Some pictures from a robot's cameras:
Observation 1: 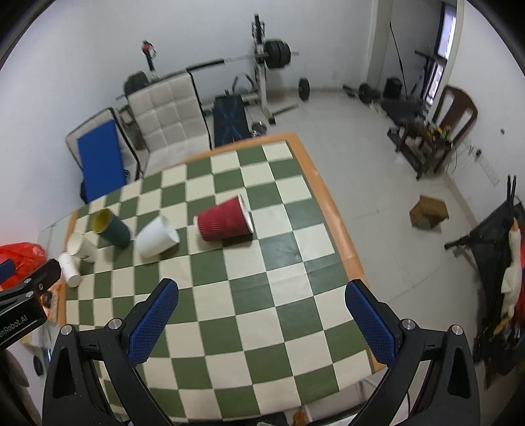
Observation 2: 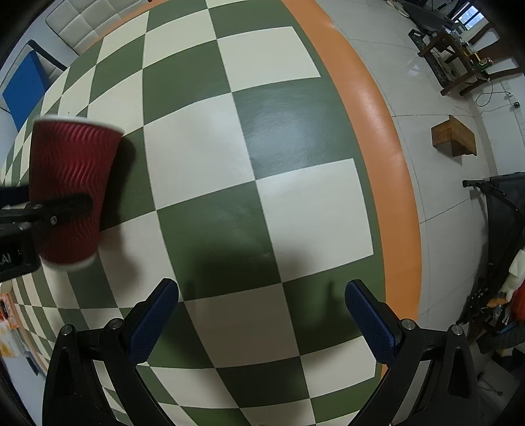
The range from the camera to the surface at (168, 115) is 13.1 cm.
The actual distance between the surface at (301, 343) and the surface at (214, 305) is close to 7.7 cm.
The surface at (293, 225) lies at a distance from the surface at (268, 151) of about 5.3 cm.
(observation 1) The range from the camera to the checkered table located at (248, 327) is 35.7 cm.
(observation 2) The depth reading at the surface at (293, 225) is 13.5 cm.
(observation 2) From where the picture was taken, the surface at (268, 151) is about 13.2 cm away.
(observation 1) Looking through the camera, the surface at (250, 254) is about 43.2 cm away.
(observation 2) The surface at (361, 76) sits 12.3 cm from the camera.
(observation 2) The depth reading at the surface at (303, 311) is 14.0 cm.
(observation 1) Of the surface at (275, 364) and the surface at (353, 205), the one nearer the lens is the surface at (275, 364).
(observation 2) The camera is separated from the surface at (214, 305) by 14.1 cm.
